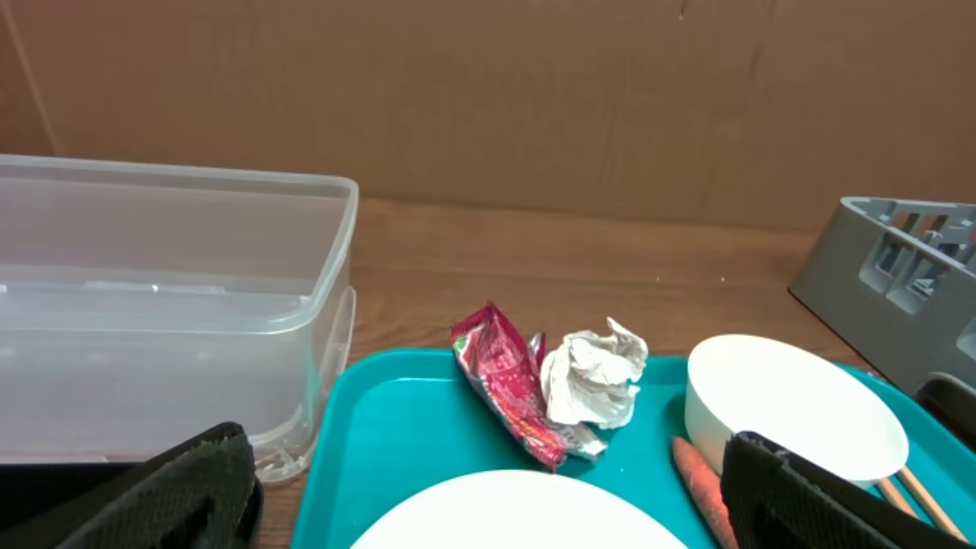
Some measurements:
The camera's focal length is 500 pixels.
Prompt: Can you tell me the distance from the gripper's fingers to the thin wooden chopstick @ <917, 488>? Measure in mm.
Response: 337 mm

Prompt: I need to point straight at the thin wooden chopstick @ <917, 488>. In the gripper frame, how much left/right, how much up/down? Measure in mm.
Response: 256 mm to the right, then 171 mm down

